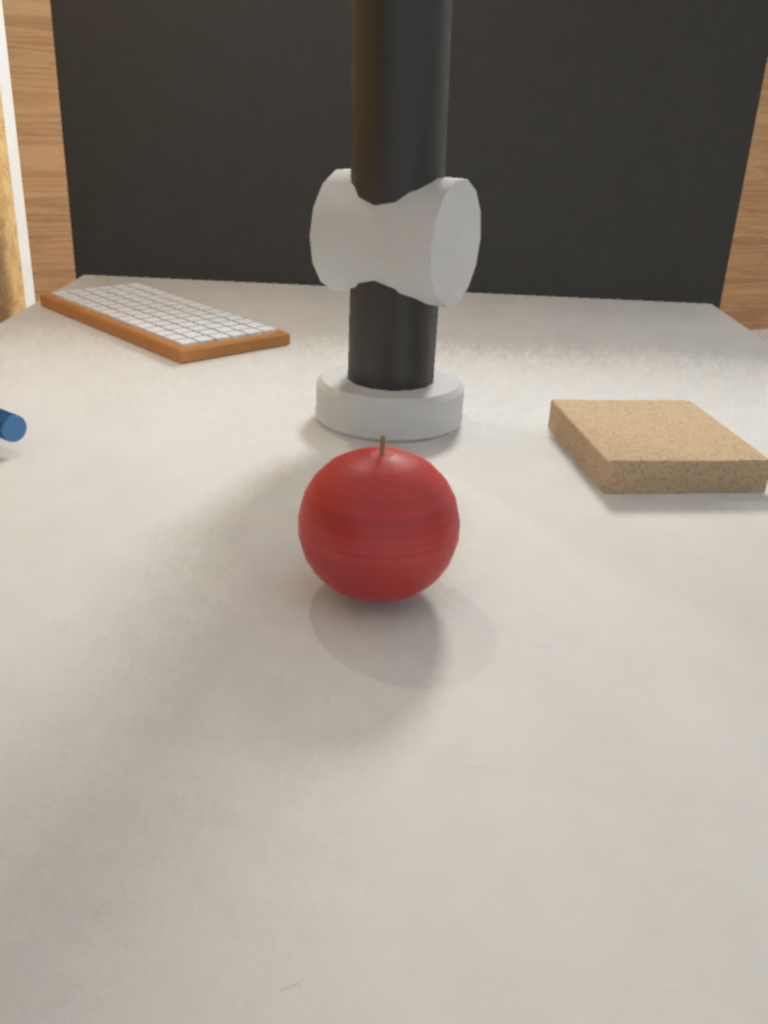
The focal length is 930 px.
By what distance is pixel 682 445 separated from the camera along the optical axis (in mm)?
659

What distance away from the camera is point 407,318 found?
2.269ft

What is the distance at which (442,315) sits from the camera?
1123mm

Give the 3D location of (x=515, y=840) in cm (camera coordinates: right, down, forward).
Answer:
(4.8, 11.9, 33.6)

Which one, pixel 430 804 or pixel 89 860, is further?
pixel 430 804

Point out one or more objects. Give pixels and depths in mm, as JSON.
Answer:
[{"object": "keyboard", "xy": [164, 322], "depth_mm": 959}]

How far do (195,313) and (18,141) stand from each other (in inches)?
92.02

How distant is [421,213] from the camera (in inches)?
25.32

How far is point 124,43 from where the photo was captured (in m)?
1.142

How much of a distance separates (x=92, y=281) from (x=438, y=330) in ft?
1.594

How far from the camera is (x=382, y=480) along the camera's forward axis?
45.0 centimetres

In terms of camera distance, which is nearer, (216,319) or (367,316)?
(367,316)

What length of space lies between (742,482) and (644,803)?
34.9cm

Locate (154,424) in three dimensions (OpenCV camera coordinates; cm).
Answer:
(-17.9, -6.8, 72.4)

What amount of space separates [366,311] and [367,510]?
293 mm

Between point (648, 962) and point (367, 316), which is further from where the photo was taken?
point (367, 316)

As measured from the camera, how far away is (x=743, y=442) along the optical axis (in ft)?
2.199

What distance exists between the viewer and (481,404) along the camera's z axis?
31.76 inches
